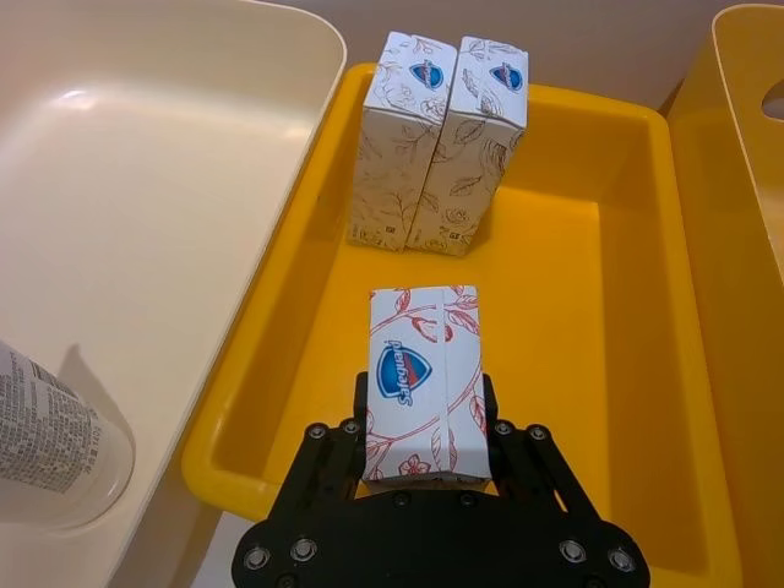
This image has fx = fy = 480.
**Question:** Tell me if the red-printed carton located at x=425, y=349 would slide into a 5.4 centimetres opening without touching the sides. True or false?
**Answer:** true

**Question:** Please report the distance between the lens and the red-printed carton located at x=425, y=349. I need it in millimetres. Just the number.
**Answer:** 147

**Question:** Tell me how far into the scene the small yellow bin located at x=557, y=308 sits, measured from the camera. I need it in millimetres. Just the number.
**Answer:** 276

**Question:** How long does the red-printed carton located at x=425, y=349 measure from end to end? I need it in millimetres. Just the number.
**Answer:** 58

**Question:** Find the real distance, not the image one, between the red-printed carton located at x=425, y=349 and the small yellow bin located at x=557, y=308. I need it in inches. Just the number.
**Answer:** 6.1

